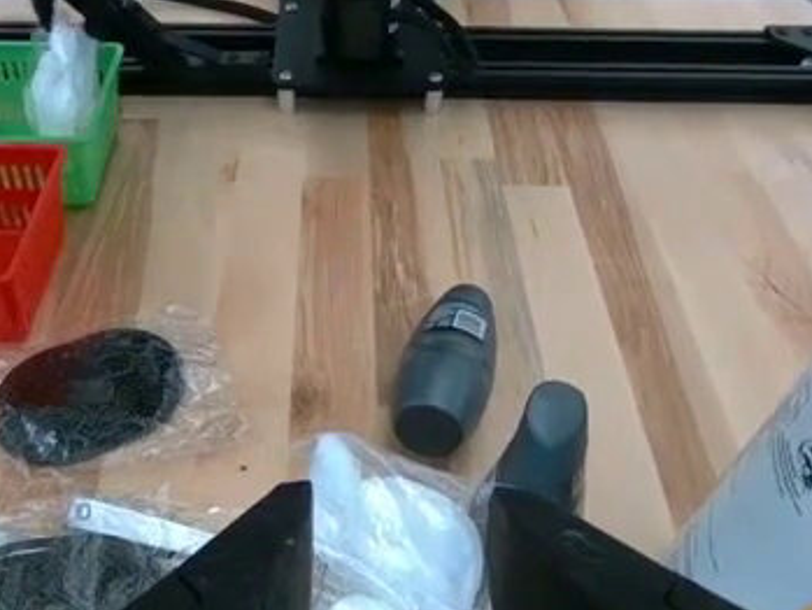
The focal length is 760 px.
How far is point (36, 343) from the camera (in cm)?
40.6
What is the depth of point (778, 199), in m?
0.495
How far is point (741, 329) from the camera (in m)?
0.418
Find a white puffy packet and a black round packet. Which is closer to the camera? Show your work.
White puffy packet: pixel (61, 96), depth ≈ 46.2 cm
Black round packet: pixel (87, 396), depth ≈ 37.7 cm
Compare the depths: 37.7 < 46.2
Closer: black round packet
